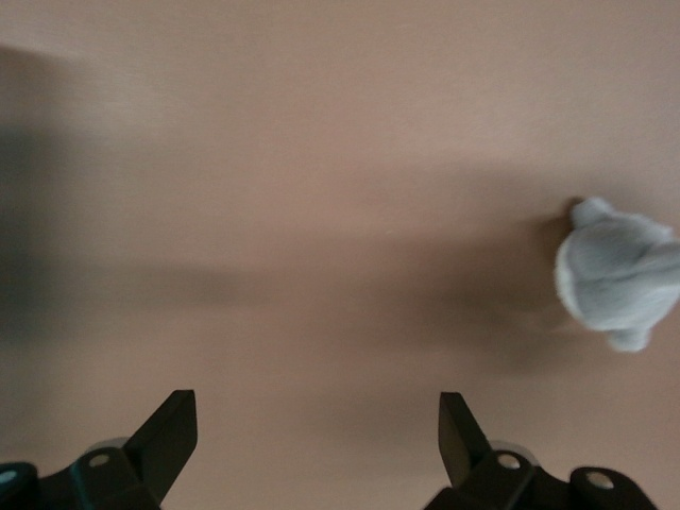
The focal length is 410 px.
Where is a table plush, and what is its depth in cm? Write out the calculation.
Pixel: (617, 274)
Edge pixels: (594, 331), (641, 215)
Span in the image = √((641 − 594)² + (331 − 215)²) = 125 px
Physical span ≈ 8.5 cm
Depth = focal length × physical span ÷ span in the image = 410 × 8.5 ÷ 125 = 27.9 cm
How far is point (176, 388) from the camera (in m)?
0.323
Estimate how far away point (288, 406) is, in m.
0.339
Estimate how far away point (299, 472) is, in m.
0.358
